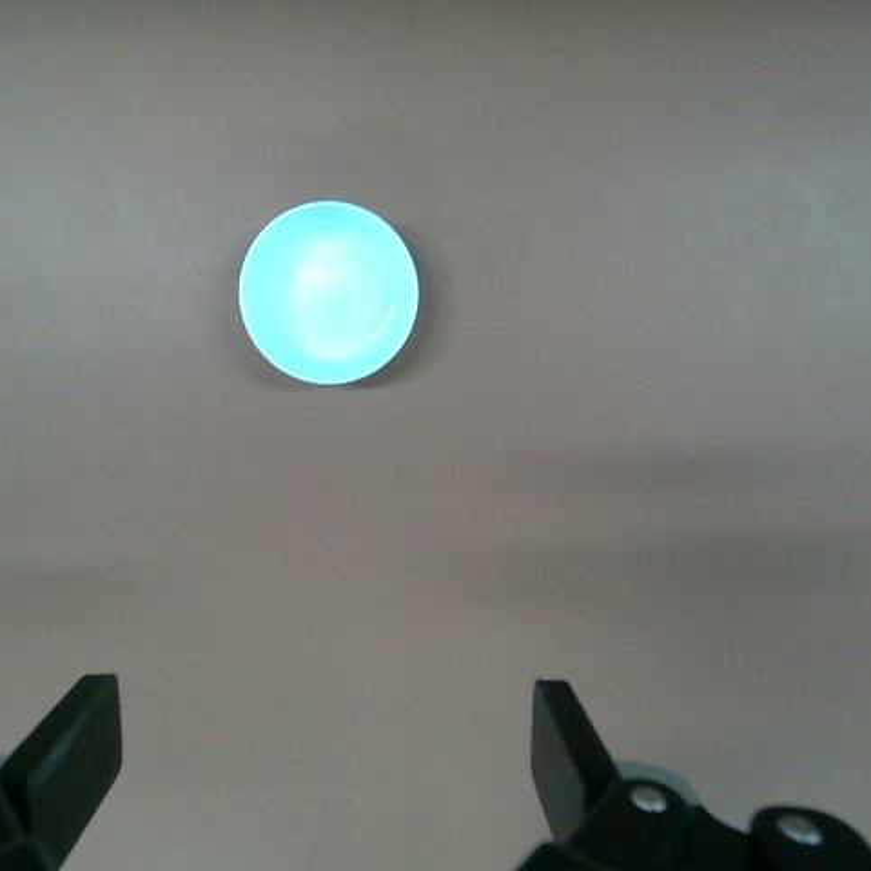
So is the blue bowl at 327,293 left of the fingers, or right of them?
Left, judging by the image.
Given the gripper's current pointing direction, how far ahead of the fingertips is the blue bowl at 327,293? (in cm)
Approximately 35.7 cm.
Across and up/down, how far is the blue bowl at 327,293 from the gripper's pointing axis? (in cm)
It's 2.4 cm left and 12.3 cm up in the gripper's frame.
